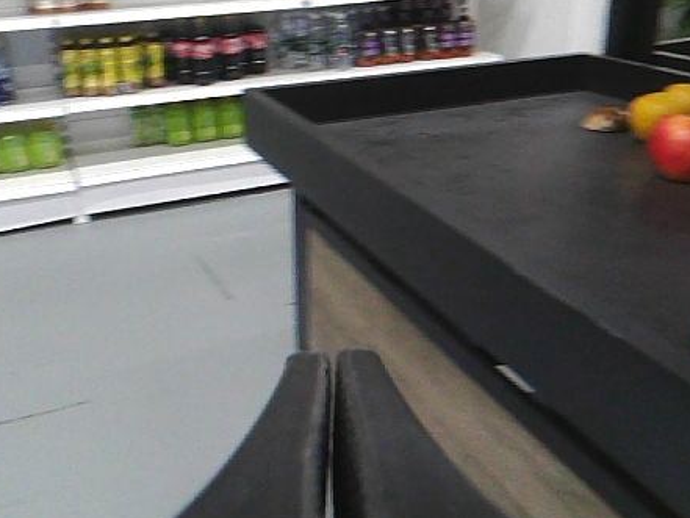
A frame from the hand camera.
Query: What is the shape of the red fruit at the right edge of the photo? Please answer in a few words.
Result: Round
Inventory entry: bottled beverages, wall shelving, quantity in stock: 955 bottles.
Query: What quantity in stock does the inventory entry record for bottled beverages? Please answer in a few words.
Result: 955 bottles
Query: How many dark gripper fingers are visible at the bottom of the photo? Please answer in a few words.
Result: Two fingers
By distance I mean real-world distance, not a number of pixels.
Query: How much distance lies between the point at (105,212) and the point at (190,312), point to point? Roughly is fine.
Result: 0.9 m.
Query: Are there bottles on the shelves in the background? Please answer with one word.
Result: Yes
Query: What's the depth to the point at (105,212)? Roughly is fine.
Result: 2.9 m.
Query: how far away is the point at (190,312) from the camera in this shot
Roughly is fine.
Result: 2.2 m.
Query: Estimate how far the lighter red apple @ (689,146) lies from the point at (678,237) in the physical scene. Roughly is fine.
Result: 0.2 m.
